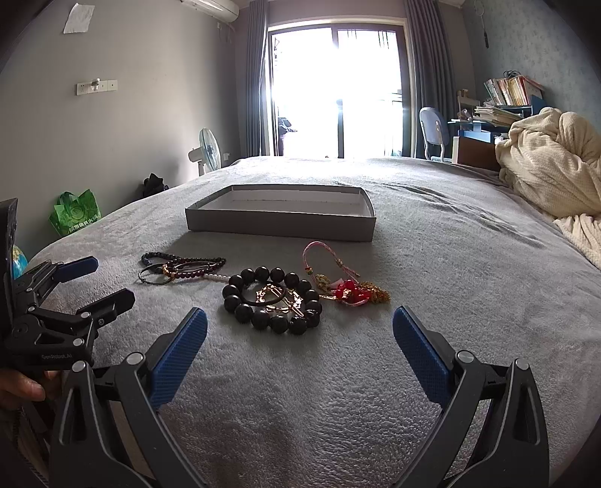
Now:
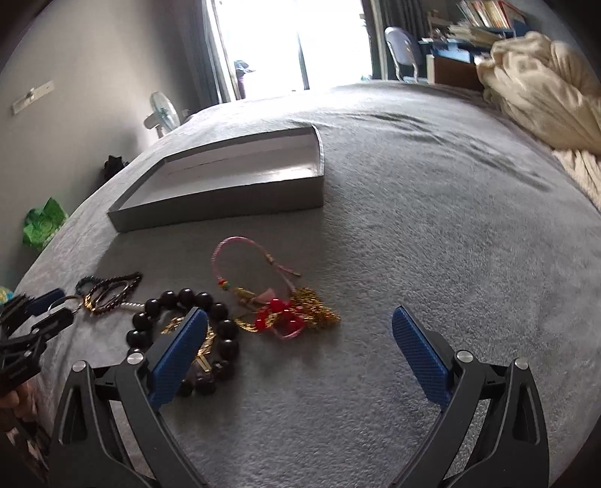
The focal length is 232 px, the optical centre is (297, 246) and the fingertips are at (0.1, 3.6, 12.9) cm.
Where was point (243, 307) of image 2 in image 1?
[320, 289]
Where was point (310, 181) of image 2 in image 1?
[366, 220]
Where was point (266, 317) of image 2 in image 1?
[343, 290]
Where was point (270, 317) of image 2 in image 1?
[345, 291]
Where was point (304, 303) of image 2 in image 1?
[367, 287]
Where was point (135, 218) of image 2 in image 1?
[211, 221]
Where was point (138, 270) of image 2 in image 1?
[220, 257]
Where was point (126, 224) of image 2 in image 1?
[201, 224]
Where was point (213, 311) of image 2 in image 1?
[300, 285]
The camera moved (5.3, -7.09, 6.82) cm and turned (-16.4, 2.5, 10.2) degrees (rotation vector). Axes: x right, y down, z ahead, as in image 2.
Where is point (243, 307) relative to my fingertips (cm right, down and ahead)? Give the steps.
Match in image 1: (320, 289)
Lens distortion: small
Corrected for the turn = (320, 289) rotated by (16.4, -2.5, -10.2) degrees = (311, 219)
Shift in y = 219 − 307 = -88 px
Pixels from centre = 219 − 246 = -27 px
Depth = (focal length × move down − pixels from centre × move ahead) / shift = (232 × (-7.09) − (-27) × 6.82) / (-88) = (-1644.88 − (-184.14)) / (-88) = -1460.74 / (-88) = 16.6 cm
Right of the camera ≈ -4.0 cm
Down from the camera ≈ 4.5 cm
Offset = (right, down, depth) − fingertips = (-4.0, 4.5, 16.6) − (0.1, 3.6, 12.9) = (-4.1, 0.9, 3.7) cm
Between the fingers? no
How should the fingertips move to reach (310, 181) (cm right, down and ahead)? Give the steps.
Match in image 1: (366, 220)
Lens distortion: small
Corrected for the turn = (366, 220) rotated by (16.4, -2.5, -10.2) degrees = (348, 137)
Shift in y = 137 − 181 = -44 px
Pixels from centre = 137 − 246 = -109 px
Depth = (focal length × move down − pixels from centre × move ahead) / shift = (232 × (-7.09) − (-109) × 6.82) / (-44) = (-1644.88 − (-743.38)) / (-44) = -901.5 / (-44) = 20.5 cm
Right of the camera ≈ 1.2 cm
Down from the camera ≈ -5.9 cm
Offset = (right, down, depth) − fingertips = (1.2, -5.9, 20.5) − (0.1, 3.6, 12.9) = (1.1, -9.5, 7.6) cm
Between the fingers? no
